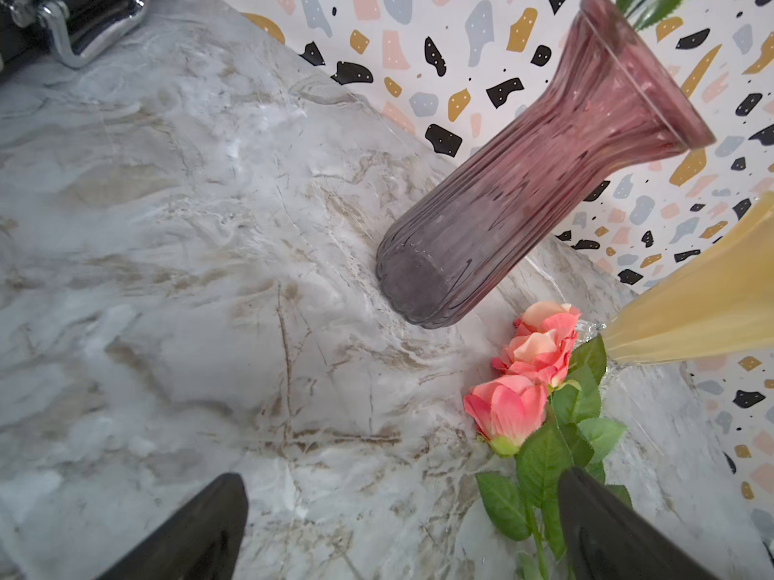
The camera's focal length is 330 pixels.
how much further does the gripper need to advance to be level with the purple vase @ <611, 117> Close to 12.1 cm.
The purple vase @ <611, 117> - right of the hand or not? Yes
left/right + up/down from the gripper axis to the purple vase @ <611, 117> Move the gripper 10.5 cm right and 9.2 cm up.
